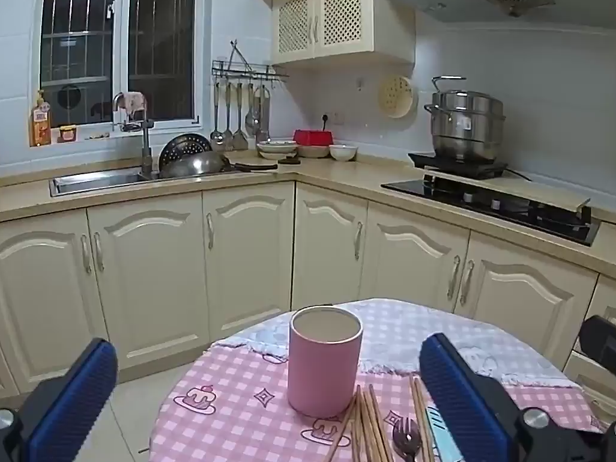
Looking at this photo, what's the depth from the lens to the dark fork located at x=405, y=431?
It's about 35.8 cm away.
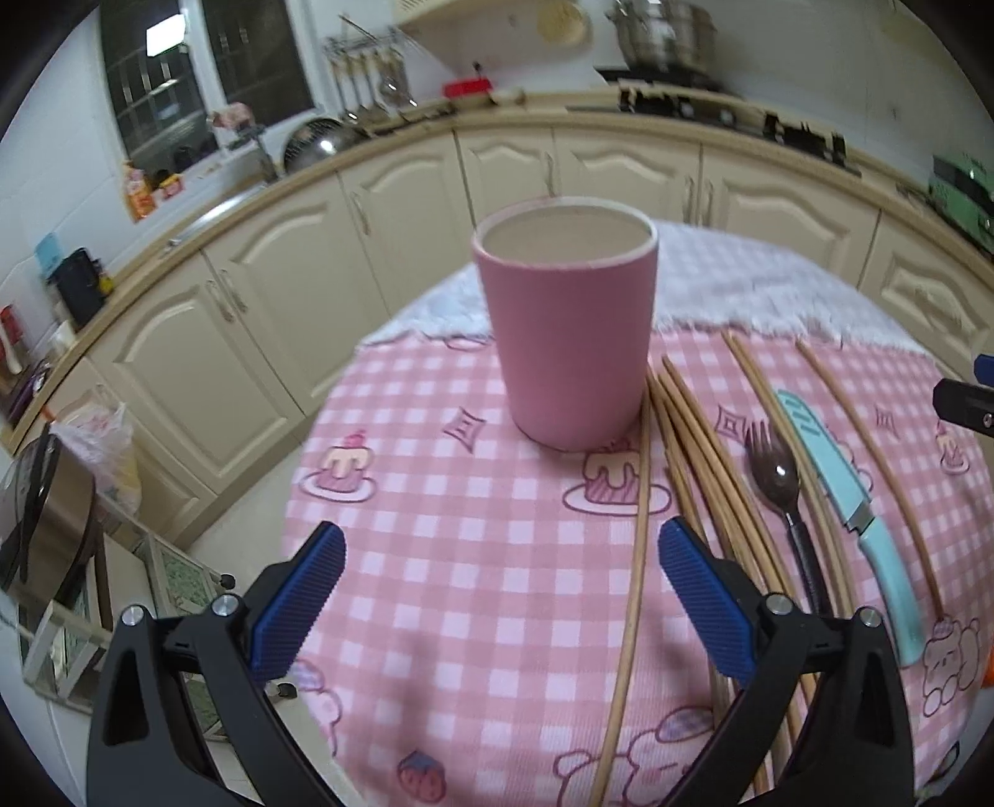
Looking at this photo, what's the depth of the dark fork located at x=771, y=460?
It's about 17.0 cm away.
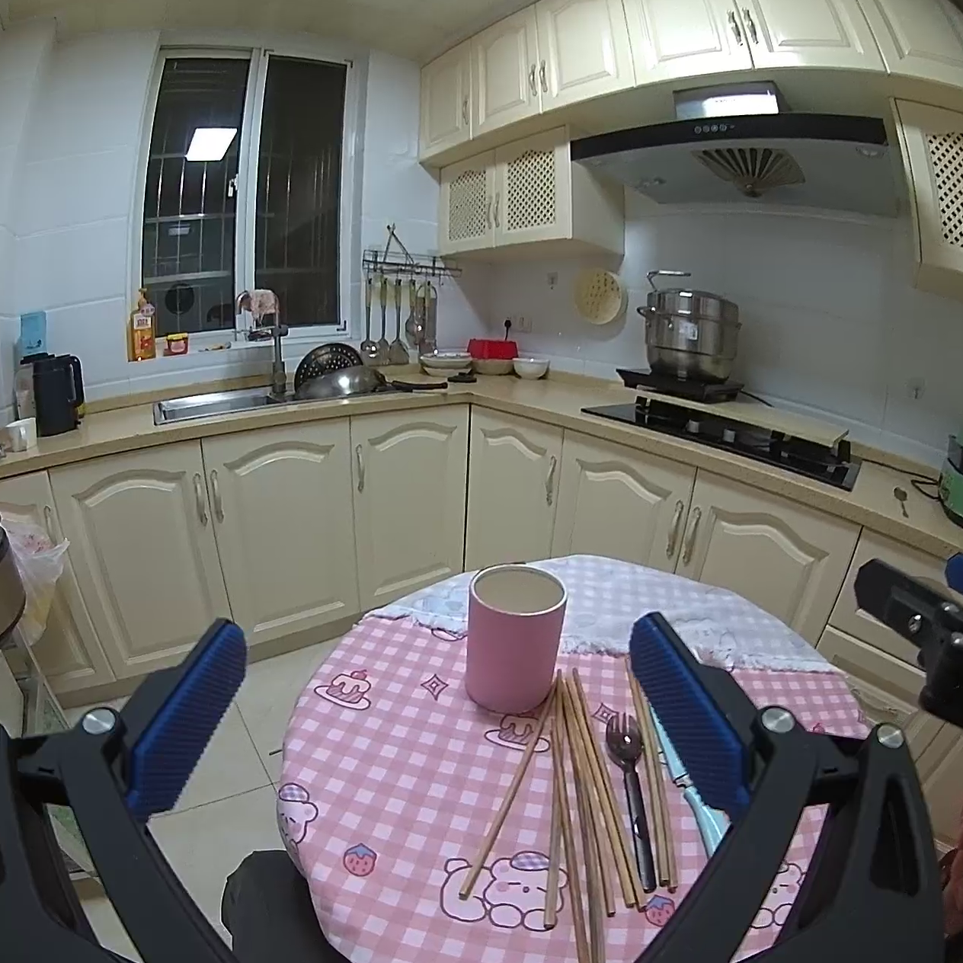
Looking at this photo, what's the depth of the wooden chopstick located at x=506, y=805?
It's about 28.2 cm away.
